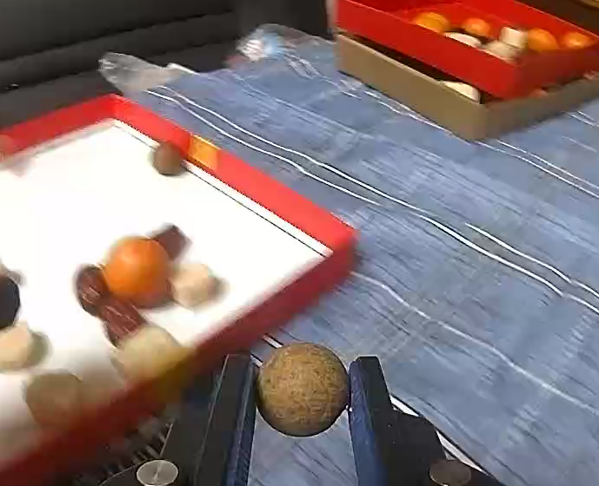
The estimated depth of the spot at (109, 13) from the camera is 43.7 in.
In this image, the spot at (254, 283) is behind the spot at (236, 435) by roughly 8.0 in.
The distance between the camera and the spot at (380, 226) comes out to 13.4 in.
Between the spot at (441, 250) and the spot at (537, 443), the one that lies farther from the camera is the spot at (441, 250).
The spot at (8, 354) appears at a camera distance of 8.7 in.
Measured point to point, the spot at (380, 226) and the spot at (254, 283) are 3.8 in apart.
